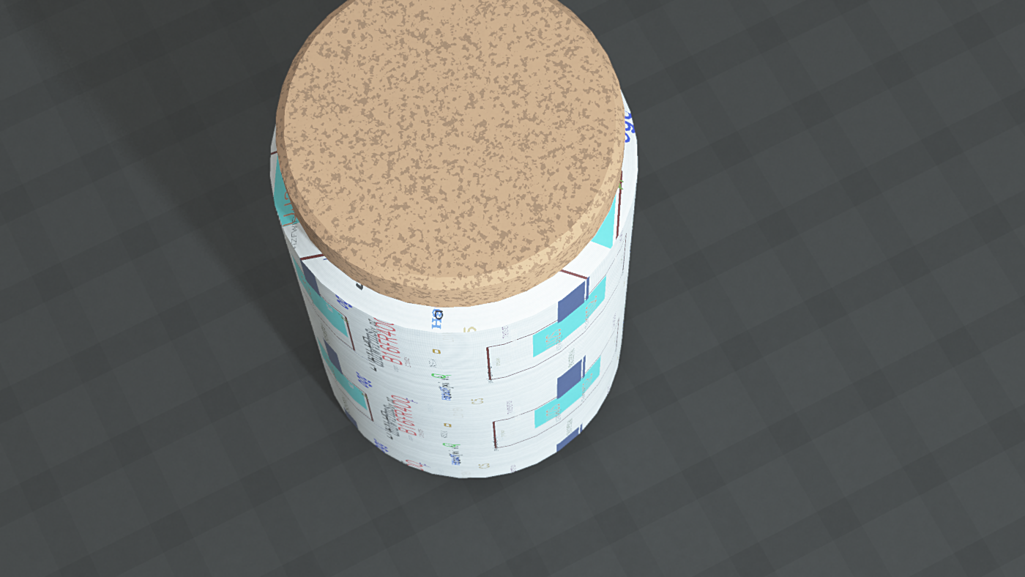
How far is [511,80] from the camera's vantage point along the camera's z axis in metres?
0.481

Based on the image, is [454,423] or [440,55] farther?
[454,423]

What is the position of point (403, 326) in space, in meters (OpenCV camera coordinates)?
(-0.023, 0.008, 0.484)

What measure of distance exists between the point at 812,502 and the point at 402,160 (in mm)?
179

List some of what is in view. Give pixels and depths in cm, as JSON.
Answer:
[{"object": "jar", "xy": [459, 223], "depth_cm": 47.0}]

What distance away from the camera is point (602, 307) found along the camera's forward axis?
521 mm

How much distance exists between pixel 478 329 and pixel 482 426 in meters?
0.072

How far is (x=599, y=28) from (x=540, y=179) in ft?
0.590

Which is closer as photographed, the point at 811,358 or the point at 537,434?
the point at 537,434

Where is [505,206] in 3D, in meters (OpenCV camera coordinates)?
(-0.001, -0.017, 0.472)

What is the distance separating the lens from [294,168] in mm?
475

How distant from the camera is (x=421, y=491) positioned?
60.1 cm

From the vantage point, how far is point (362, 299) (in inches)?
19.08

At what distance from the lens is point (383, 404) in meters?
0.551

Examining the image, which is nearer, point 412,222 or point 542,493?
point 412,222

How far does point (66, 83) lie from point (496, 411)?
17.9 cm

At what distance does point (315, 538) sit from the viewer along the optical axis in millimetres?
598

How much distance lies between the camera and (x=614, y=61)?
0.642 meters
